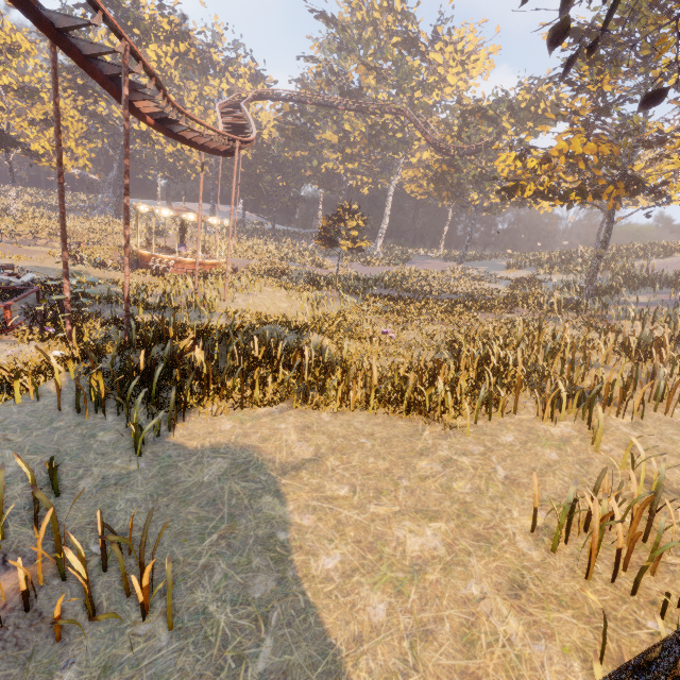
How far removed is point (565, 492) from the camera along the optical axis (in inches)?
241

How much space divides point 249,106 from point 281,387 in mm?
80151

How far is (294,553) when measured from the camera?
16.2ft

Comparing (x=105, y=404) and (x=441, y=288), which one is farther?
(x=441, y=288)

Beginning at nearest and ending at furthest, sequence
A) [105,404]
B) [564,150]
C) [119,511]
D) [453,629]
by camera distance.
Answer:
[453,629]
[119,511]
[105,404]
[564,150]

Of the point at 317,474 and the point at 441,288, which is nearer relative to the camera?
the point at 317,474

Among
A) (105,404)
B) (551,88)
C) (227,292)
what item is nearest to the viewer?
(105,404)

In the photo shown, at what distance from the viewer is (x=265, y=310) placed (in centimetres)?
2170

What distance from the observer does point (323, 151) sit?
58938 mm

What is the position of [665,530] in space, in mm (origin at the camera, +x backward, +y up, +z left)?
(-4824, -2706, -4621)

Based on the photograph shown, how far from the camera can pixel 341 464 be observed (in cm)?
692

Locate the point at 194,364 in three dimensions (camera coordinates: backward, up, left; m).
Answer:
(-10.26, -0.75, 4.38)

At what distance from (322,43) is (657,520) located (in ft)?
240

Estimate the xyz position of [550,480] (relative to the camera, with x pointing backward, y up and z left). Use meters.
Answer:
(-6.41, -2.65, -3.98)

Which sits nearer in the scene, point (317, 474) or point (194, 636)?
point (194, 636)

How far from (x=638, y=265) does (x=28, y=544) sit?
149 ft

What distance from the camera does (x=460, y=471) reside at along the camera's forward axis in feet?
22.0

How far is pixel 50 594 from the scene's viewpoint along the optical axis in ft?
13.5

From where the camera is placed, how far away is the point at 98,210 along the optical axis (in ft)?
257

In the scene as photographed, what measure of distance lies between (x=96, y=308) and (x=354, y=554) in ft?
59.6

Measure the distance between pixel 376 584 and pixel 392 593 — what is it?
0.22 m

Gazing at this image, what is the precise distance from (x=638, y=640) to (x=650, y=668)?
306 centimetres

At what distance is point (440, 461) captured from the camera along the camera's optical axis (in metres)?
7.01
